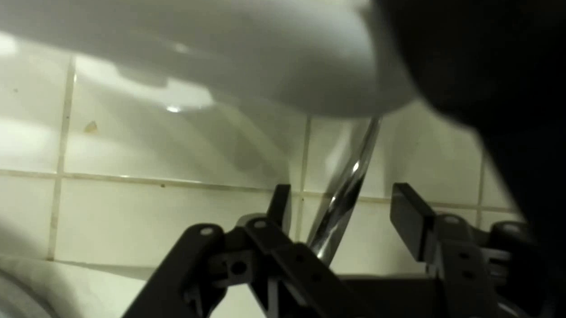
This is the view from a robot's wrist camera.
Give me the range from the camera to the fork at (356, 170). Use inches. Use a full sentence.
Measured from the camera, the fork at (356, 170) is 7.1 in away.
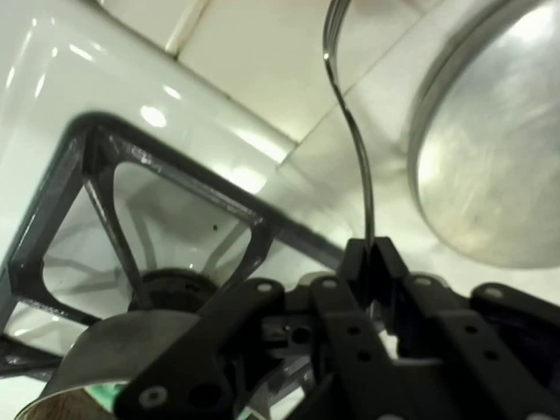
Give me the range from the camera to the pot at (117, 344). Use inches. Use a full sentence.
Measured from the camera, the pot at (117, 344) is 9.9 in away.
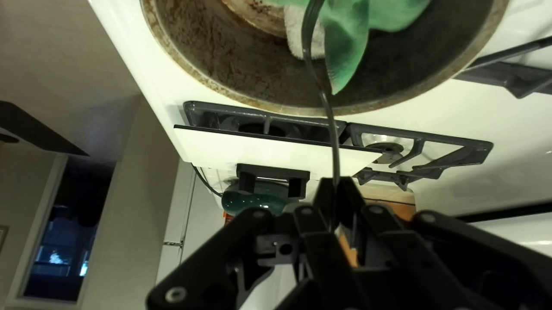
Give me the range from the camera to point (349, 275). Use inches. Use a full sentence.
Measured from the camera, point (349, 275) is 3.2 in away.
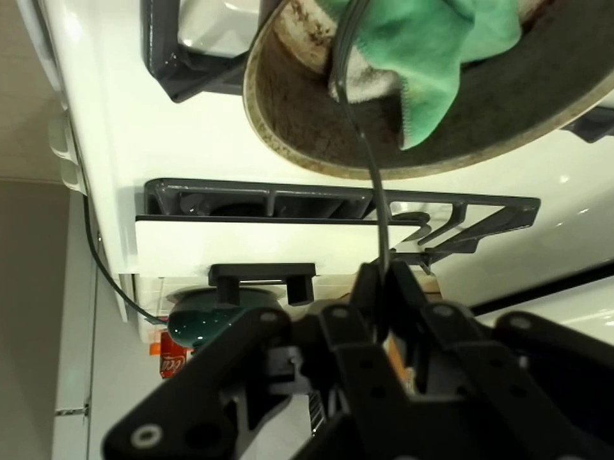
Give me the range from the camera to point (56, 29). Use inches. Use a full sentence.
Measured from the camera, point (56, 29) is 10.0 in away.
